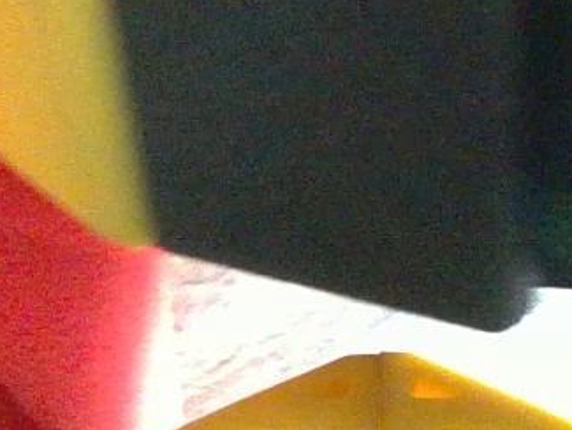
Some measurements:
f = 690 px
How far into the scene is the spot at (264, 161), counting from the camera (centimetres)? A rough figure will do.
6
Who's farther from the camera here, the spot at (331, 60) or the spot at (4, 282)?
spot at (4, 282)
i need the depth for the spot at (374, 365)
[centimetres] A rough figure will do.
9
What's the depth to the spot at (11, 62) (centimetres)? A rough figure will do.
6
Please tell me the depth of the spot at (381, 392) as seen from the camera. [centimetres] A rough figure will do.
8
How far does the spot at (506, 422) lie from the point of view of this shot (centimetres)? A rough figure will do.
7
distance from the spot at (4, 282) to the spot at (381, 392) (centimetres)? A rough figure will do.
5
